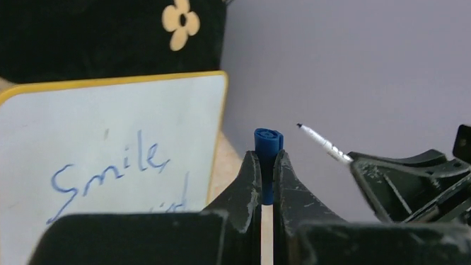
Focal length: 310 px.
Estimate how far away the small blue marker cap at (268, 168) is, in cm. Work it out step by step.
Real size ~ 3.6 cm
Opposite edges: (268, 129), (268, 204)
Size in pixels = 204 - 129 = 75 px
Depth = focal length * real size / size in pixels = 310 * 3.6 / 75 = 14.9 cm
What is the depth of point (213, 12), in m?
0.692
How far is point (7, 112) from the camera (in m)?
0.217
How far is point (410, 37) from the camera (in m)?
0.724
